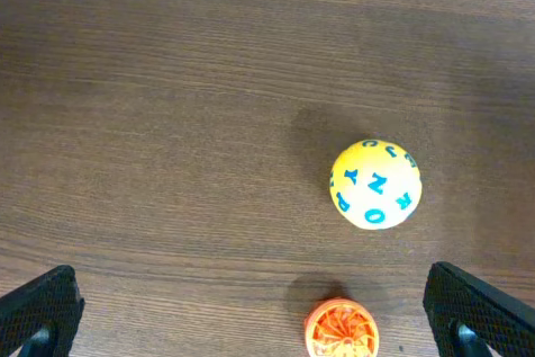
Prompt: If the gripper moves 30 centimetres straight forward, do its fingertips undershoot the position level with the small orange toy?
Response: no

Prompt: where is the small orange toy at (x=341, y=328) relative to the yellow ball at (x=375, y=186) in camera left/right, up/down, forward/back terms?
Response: left 2.0 centimetres / down 10.2 centimetres / forward 1.3 centimetres

